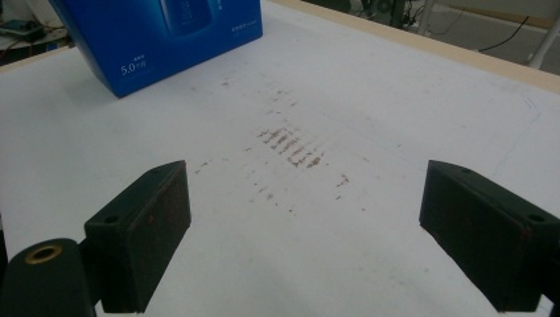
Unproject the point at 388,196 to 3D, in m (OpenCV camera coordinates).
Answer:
(0.106, 0.037, 0.279)

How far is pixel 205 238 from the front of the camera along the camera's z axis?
26.8cm

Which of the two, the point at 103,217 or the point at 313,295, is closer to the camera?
the point at 103,217

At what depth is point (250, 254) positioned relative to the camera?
25.4 cm

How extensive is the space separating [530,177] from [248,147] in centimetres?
28.9

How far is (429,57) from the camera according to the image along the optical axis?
0.453 m

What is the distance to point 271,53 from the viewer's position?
1.653 feet

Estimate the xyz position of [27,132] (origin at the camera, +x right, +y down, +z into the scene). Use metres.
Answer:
(-0.361, -0.036, 0.407)

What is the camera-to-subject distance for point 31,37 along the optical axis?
7.987 ft

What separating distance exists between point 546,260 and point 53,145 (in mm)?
482

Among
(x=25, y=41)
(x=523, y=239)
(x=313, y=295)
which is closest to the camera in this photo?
(x=523, y=239)

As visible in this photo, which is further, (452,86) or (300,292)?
(452,86)

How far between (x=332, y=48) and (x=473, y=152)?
0.297m

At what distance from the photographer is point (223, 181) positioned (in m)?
0.314

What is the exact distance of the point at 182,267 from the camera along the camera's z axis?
24.8 centimetres

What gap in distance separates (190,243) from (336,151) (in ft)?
0.607

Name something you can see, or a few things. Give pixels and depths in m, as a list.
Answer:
- carton (164, 33): 0.417 m

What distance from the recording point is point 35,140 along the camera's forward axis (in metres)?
0.392
